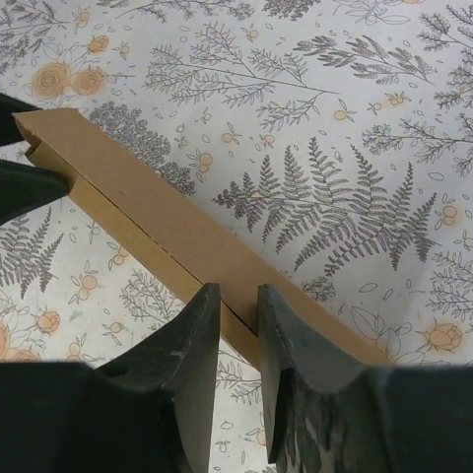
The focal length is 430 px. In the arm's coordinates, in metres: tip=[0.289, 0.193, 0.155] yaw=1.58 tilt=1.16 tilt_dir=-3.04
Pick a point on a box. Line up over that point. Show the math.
Box: at (191, 253)
Where the gripper would land: (242, 296)
Gap right in the image ≈ -0.020 m
Gap up in the image ≈ 0.017 m
Image right, in the arm's axes = (cos(yaw), sin(yaw)) = (cos(1.58), sin(1.58)) = (-0.009, 1.000)
Image up, in the arm's axes = (-sin(yaw), cos(yaw)) = (-1.000, -0.009)
Move = gap right × image right + gap up × image up = -0.020 × (-0.009, 1.000) + 0.017 × (-1.000, -0.009) = (-0.017, -0.020) m
New position = tip + move = (0.289, 0.193) + (-0.017, -0.020) = (0.272, 0.173) m
Length of the move = √((-0.017)² + (-0.020)²) = 0.026 m
Lined up before moving (within 0.02 m)? 0.026 ≥ 0.02, so no
